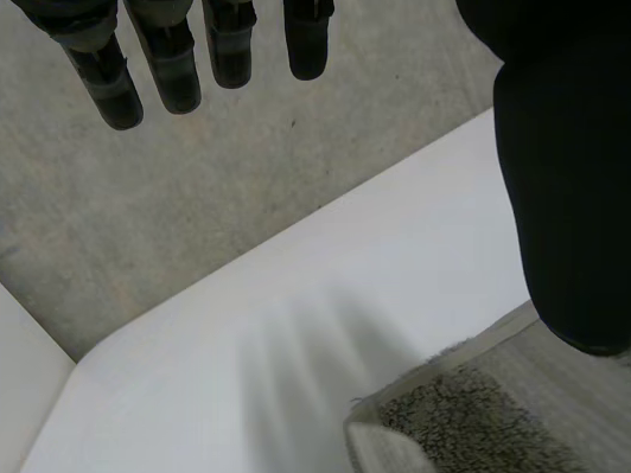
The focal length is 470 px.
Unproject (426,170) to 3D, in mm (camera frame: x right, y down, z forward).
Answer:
(115, -69, 485)

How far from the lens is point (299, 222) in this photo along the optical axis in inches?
21.77

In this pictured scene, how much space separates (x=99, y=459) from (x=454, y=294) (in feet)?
0.881

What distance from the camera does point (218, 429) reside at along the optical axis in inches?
10.97

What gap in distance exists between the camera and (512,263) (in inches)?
10.69

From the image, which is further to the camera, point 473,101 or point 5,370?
point 473,101

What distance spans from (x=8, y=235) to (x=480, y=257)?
1.564 ft

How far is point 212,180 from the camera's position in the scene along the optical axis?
52.6 centimetres

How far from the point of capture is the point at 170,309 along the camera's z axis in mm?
512

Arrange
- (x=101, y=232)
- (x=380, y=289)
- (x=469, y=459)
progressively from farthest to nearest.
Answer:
(x=101, y=232)
(x=380, y=289)
(x=469, y=459)

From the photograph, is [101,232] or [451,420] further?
[101,232]

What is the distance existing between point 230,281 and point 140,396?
0.155 meters

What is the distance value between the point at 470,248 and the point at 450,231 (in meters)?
0.036

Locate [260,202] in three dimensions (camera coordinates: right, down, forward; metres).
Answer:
(-0.064, -0.039, 0.543)

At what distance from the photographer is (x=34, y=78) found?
1.525 feet

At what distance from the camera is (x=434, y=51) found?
53.7cm

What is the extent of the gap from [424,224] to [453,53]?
270 millimetres

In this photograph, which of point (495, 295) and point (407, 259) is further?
point (407, 259)

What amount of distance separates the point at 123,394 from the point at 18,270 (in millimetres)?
224

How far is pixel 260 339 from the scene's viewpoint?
350 millimetres

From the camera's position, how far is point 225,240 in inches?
21.53

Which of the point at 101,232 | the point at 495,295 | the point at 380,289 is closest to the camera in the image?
the point at 495,295

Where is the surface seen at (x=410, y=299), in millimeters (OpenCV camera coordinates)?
(61, 40, 294)
